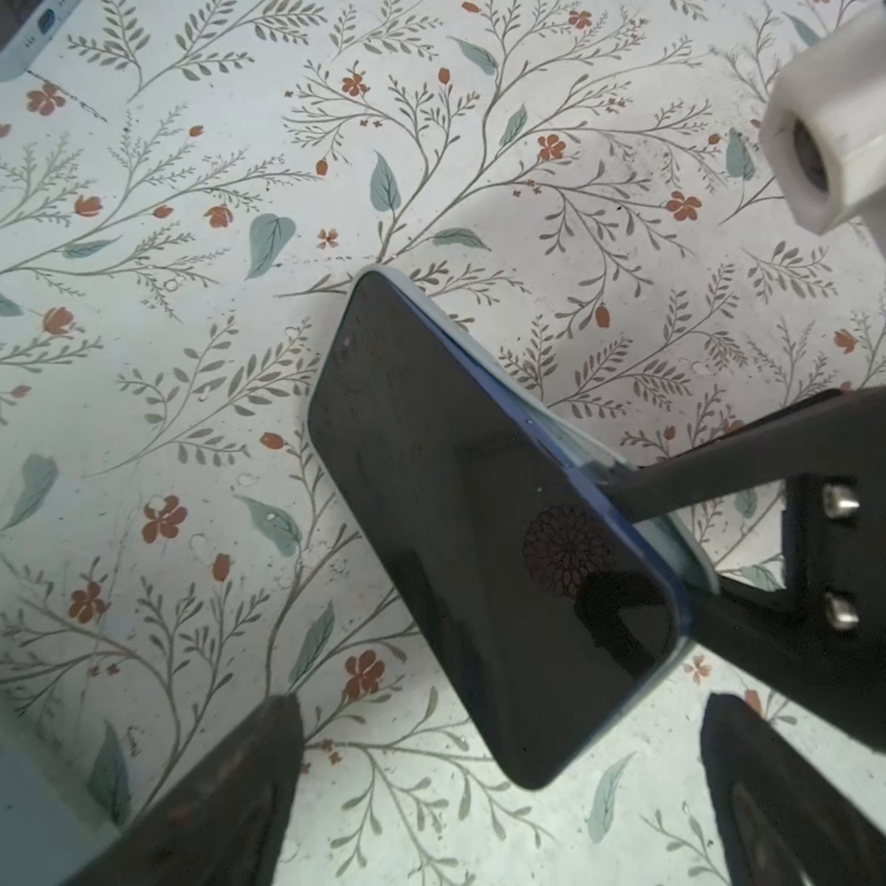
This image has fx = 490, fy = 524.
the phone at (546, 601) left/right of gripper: right
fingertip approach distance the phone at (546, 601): 4 cm
